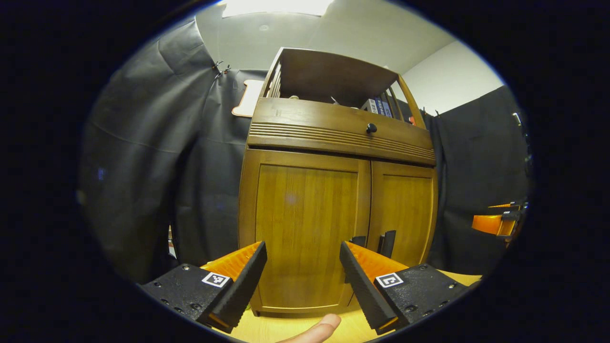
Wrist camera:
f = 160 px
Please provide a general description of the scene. A wooden piece of furniture with two lower doors, a drawer and an open upper compartment stands at the centre of a fisheye view. Black sheeting hangs on both sides, and a pair of black and orange gripper jaws extends in from the bottom. Part of a human finger or thumb is also visible at the lower edge.
Quick one: depth of the point @ 334,191? Round it. Reply in plain English. It's about 31 cm away.
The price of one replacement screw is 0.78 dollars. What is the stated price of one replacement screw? 0.78 dollars
What's the z-distance of the point at 406,171 from the camera? Round it. Reply in plain English. Around 35 cm.
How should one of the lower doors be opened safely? Grasp its dark handle firmly and pull it outward gently, keeping fingers clear of the gap between the doors.
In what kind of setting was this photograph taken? It was taken indoors, in an area with black sheeting hung along the walls.
